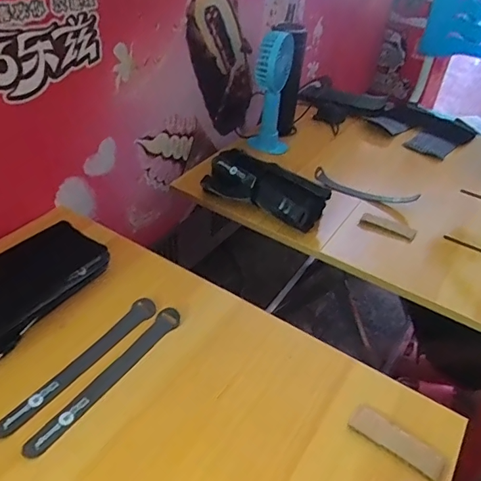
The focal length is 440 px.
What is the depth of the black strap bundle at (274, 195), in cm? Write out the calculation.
Edges: (211, 165), (322, 212)
Physical span ≈ 19.6 cm
Span in the image = √((322 − 211)² + (212 − 165)²) = 121 px
Distance = focal length × physical span ÷ span in the image = 440 × 19.6 ÷ 121 = 71.3 cm
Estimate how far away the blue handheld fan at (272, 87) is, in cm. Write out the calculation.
Edges: (275, 30), (267, 153)
Physical span ≈ 23.4 cm
Span in the image = √((275 − 267)² + (153 − 30)²) = 123 px
Distance = focal length × physical span ÷ span in the image = 440 × 23.4 ÷ 123 = 83.7 cm
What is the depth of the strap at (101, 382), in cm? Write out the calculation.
Edges: (27, 457), (176, 311)
Physical span ≈ 21.1 cm
Span in the image = √((176 − 27)² + (457 − 311)²) = 209 px
Distance = focal length × physical span ÷ span in the image = 440 × 21.1 ÷ 209 = 44.4 cm
